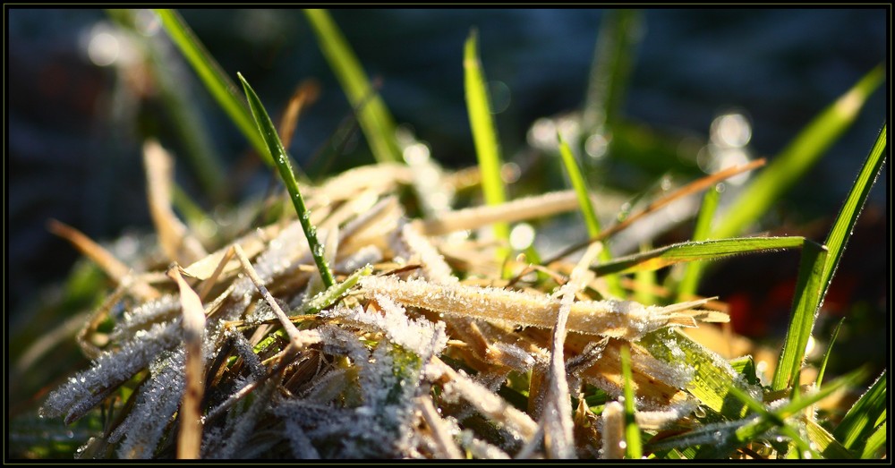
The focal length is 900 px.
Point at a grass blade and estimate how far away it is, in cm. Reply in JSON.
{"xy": [823, 268], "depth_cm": 15.9}
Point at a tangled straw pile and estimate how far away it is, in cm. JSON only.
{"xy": [364, 342], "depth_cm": 16.4}
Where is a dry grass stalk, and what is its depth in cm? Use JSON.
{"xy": [530, 309], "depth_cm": 16.7}
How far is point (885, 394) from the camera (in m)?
0.162
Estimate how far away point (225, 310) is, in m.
0.178
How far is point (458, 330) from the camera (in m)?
0.171
